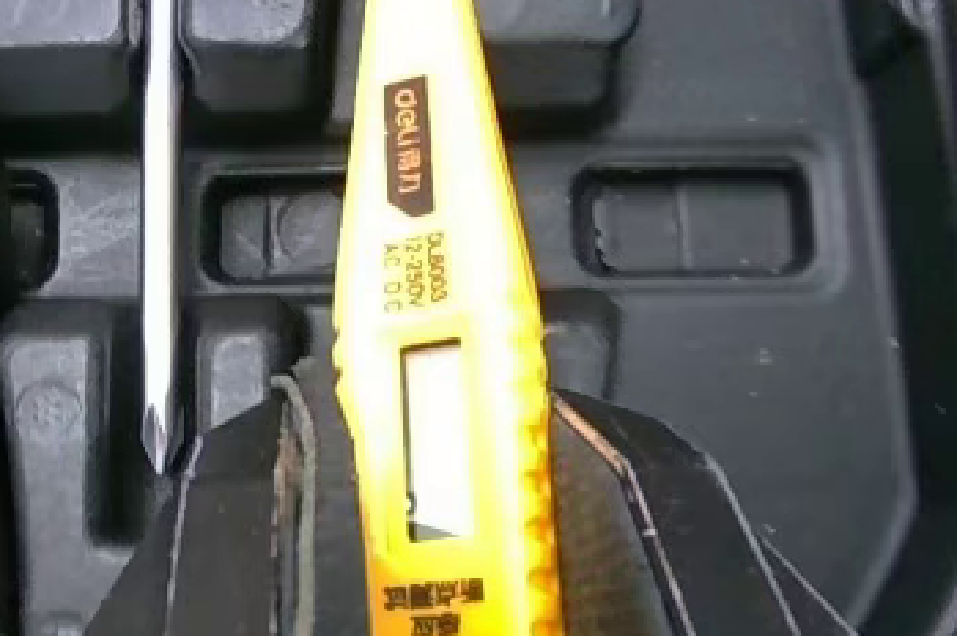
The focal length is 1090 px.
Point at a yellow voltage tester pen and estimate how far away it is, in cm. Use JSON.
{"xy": [434, 549], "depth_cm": 8.6}
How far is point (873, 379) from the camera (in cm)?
12.6
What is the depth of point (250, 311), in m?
0.120
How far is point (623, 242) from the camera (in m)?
0.133
